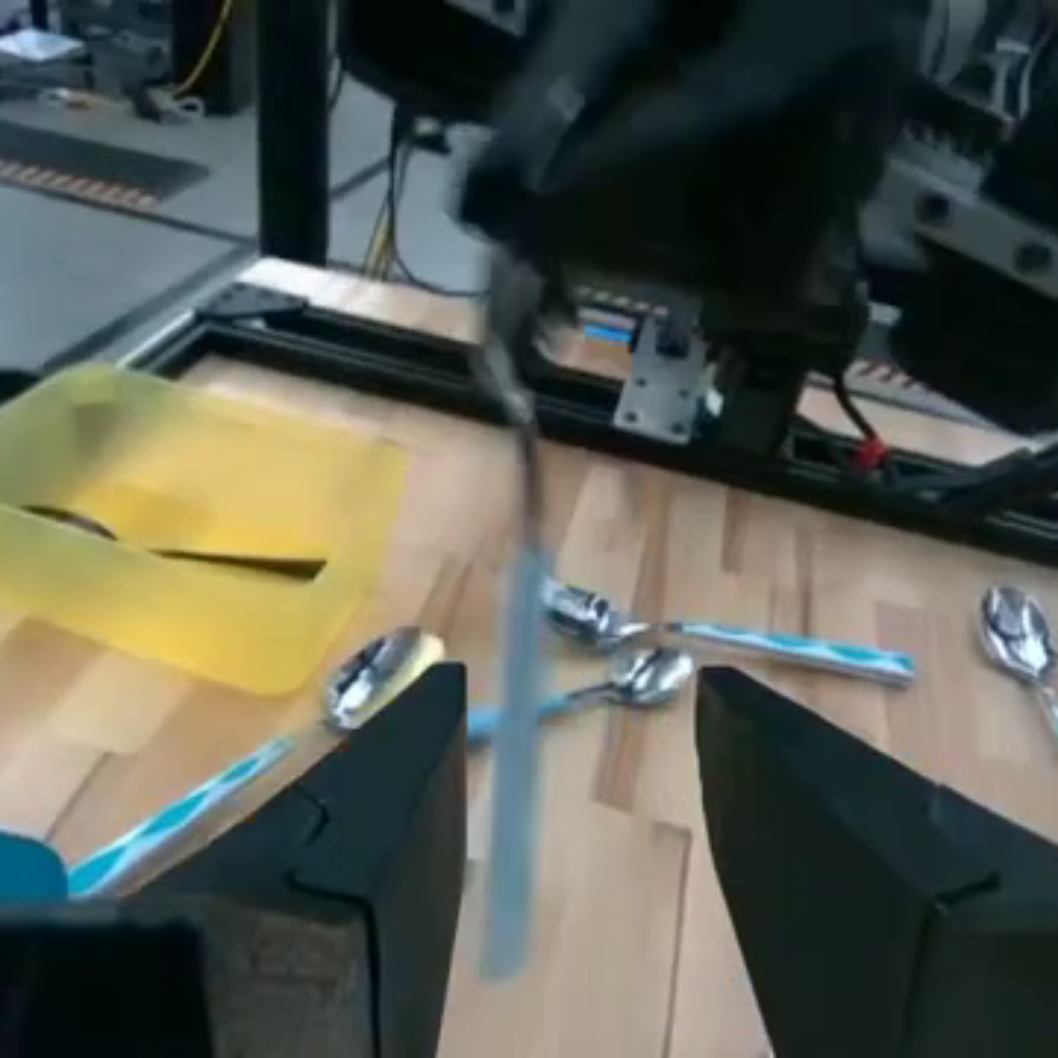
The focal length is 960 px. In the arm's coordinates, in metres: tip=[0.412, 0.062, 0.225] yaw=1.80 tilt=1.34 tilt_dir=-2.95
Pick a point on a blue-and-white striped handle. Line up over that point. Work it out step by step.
Blue-and-white striped handle: at (886, 665)
Where the gripper would land: below the image
Gap right in the image ≈ 0.214 m
Gap up in the image ≈ 0.279 m
Image right, in the arm's axes = (cos(yaw), sin(yaw)) = (cos(1.80), sin(1.80)) = (-0.227, 0.974)
Image up, in the arm's axes = (-sin(yaw), cos(yaw)) = (-0.974, -0.227)
Move = gap right × image right + gap up × image up = 0.214 × (-0.227, 0.974) + 0.279 × (-0.974, -0.227) = (-0.320, 0.145) m
New position = tip + move = (0.412, 0.062) + (-0.320, 0.145) = (0.092, 0.207) m
Length of the move = √((-0.320)² + 0.145²) = 0.351 m
Lined up before moving (within 0.02 m)? 0.351 ≥ 0.02, so no
